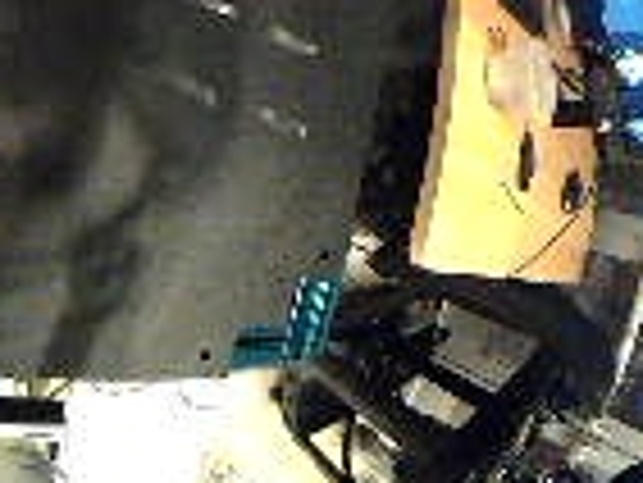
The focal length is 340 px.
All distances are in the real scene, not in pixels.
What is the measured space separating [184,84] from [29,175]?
0.113m

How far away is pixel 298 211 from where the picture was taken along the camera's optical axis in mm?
276

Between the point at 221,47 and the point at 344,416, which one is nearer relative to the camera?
the point at 221,47

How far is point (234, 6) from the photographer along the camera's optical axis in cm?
20.7

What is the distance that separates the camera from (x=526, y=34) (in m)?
0.548

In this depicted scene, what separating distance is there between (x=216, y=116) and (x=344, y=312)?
1183 millimetres

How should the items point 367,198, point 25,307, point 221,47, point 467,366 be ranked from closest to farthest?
point 25,307, point 221,47, point 367,198, point 467,366

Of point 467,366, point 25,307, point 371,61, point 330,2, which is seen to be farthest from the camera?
point 467,366

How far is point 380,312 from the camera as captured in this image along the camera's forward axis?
1.404 meters

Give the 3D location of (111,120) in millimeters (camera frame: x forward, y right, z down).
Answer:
(175, -123, -74)

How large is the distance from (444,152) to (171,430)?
1.313 m

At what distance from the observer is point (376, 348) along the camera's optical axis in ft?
4.566

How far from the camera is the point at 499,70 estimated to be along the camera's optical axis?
429 millimetres

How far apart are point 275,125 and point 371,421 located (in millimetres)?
811

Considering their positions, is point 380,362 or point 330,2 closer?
point 330,2

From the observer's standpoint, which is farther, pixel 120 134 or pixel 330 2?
pixel 330 2

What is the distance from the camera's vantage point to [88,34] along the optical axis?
154 mm

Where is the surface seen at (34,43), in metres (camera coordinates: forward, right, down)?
(0.134, -0.159, -0.118)

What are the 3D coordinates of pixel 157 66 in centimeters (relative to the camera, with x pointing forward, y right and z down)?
(18.4, -9.9, -11.2)

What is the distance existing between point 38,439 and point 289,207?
0.335 meters

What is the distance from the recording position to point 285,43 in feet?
0.777

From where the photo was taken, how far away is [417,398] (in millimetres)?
2521

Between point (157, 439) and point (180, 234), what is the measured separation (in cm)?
128.3
